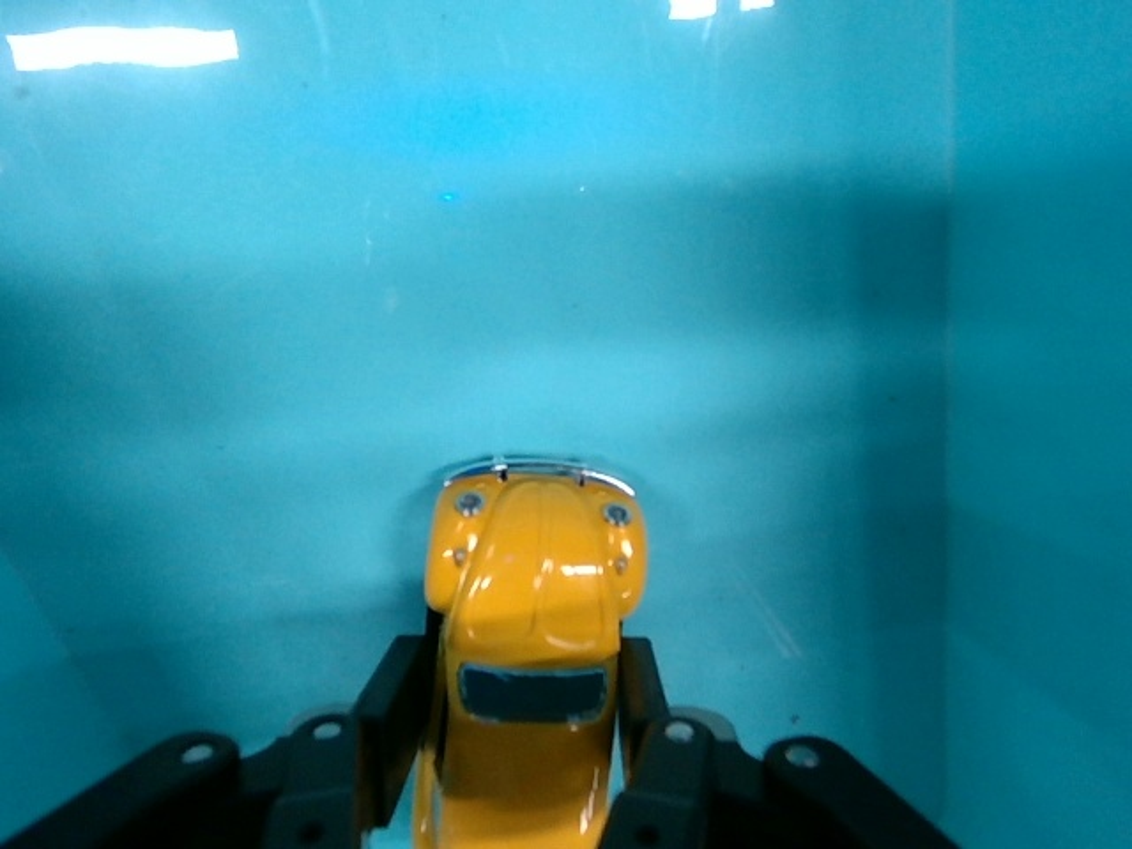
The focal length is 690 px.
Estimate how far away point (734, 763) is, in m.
0.114
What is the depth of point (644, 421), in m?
0.160
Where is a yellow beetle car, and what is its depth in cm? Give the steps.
Pixel: (533, 664)
Edge pixels: (436, 655), (618, 665)
Size in the image = sqrt((618 - 436)**2 + (665 - 655)**2) = 182 px
Actual size ~ 3.8 cm
Depth = focal length * actual size / size in the image = 690 * 3.8 / 182 = 14.4 cm
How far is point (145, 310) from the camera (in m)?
0.137
